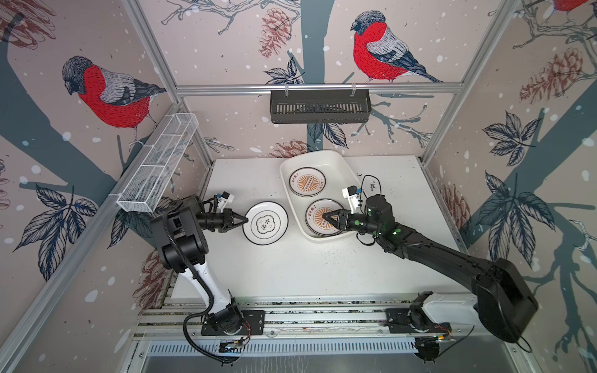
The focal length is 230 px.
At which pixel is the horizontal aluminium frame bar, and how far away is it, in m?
(437, 88), 0.941 m
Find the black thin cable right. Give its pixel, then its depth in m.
(465, 338), 0.713 m
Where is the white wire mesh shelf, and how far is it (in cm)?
(141, 194), 70.9 cm
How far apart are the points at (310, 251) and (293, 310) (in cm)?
21.6
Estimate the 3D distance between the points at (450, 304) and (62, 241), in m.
0.94
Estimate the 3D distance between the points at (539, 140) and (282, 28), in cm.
87.1
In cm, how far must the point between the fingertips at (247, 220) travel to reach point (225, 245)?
12.4
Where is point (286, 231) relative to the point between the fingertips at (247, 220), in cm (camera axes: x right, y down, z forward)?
15.7, 3.6, -4.0
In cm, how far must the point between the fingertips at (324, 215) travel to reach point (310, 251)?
21.1
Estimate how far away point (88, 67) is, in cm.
60.5
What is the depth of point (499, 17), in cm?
74.8
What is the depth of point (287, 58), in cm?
88.4
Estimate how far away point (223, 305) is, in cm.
63.6
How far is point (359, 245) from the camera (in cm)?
92.9
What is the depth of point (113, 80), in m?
0.68
